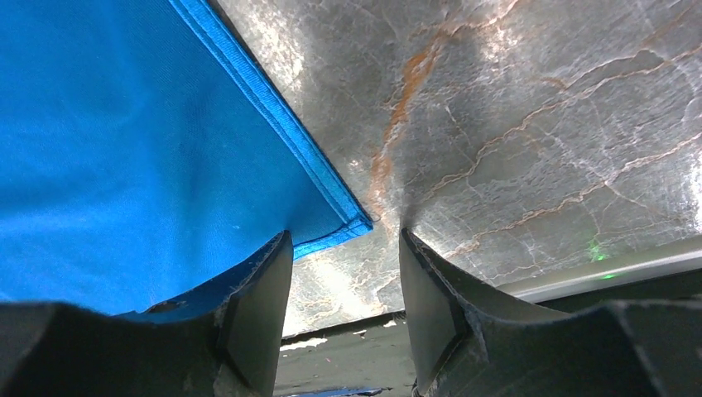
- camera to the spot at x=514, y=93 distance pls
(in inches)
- 4.3 in
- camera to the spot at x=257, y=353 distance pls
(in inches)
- 3.6 in
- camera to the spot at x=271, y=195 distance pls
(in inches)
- 5.8 in
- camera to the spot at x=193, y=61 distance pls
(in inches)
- 4.6 in
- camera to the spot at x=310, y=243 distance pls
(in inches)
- 6.3 in
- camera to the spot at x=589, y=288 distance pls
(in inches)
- 6.2 in
